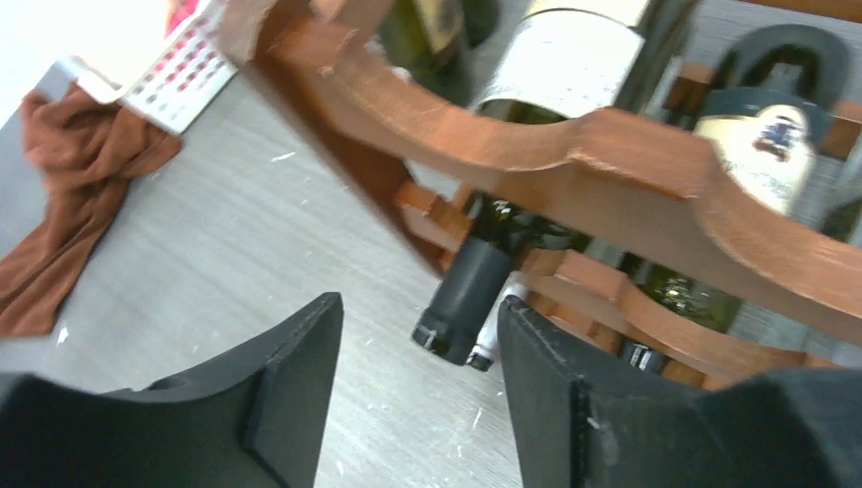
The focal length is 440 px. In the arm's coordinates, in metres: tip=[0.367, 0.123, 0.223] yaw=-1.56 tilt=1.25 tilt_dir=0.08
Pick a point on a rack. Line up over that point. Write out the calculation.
Rack: at (588, 170)
Spot straight below the gripper: (444, 331)
Gap right in the image: about 0.051 m
Gap up in the image: about 0.013 m
Image right, in the arm's axes = (cos(yaw), sin(yaw)) = (cos(-1.56), sin(-1.56)) = (0.011, -1.000)
Image up, in the arm's axes = (-sin(yaw), cos(yaw)) = (1.000, 0.011)
Move = gap right * image right + gap up * image up = 0.051 * (0.011, -1.000) + 0.013 * (1.000, 0.011) = (0.014, -0.051) m
Goal = tip + move = (0.367, 0.123) + (0.014, -0.051) = (0.381, 0.072) m
Distance to move = sqrt(0.014^2 + (-0.051)^2) = 0.053 m
Already lined up (within 0.02 m)? 0.053 >= 0.02, so no
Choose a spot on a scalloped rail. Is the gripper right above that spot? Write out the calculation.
Scalloped rail: at (578, 285)
Spot straight below the gripper: (444, 331)
Gap right in the image: about 0.060 m
Gap up in the image: about 0.017 m
Image right, in the arm's axes = (cos(yaw), sin(yaw)) = (cos(-1.56), sin(-1.56)) = (0.011, -1.000)
Image up, in the arm's axes = (-sin(yaw), cos(yaw)) = (1.000, 0.011)
Move = gap right * image right + gap up * image up = 0.060 * (0.011, -1.000) + 0.017 * (1.000, 0.011) = (0.018, -0.060) m
Goal = tip + move = (0.367, 0.123) + (0.018, -0.060) = (0.385, 0.063) m
Distance to move = sqrt(0.018^2 + (-0.060)^2) = 0.063 m
Lined up (within 0.02 m)? 0.063 >= 0.02, so no
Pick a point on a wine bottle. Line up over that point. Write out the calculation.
Wine bottle: at (558, 80)
Spot straight below the gripper: (444, 331)
Gap right in the image: about 0.058 m
Gap up in the image: about 0.093 m
Image right, in the arm's axes = (cos(yaw), sin(yaw)) = (cos(-1.56), sin(-1.56)) = (0.011, -1.000)
Image up, in the arm's axes = (-sin(yaw), cos(yaw)) = (1.000, 0.011)
Move = gap right * image right + gap up * image up = 0.058 * (0.011, -1.000) + 0.093 * (1.000, 0.011) = (0.094, -0.057) m
Goal = tip + move = (0.367, 0.123) + (0.094, -0.057) = (0.461, 0.066) m
Distance to move = sqrt(0.094^2 + (-0.057)^2) = 0.110 m
Already lined up (within 0.02 m)? 0.110 >= 0.02, so no
